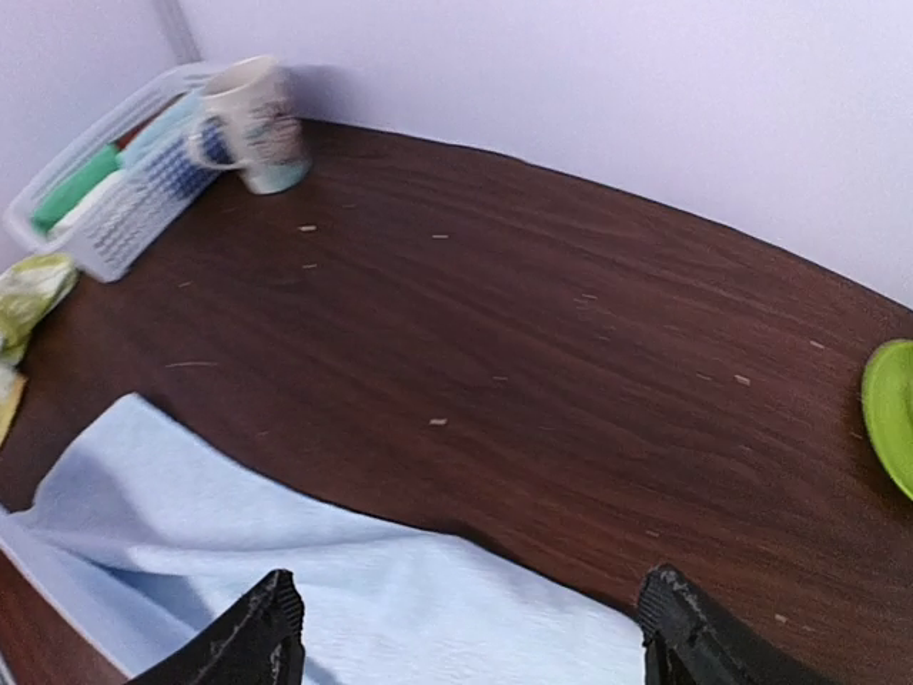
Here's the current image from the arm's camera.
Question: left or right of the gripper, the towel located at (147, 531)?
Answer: left

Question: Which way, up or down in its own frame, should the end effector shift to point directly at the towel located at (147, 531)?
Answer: down

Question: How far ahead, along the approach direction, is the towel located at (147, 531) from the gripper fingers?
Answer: 14.5cm

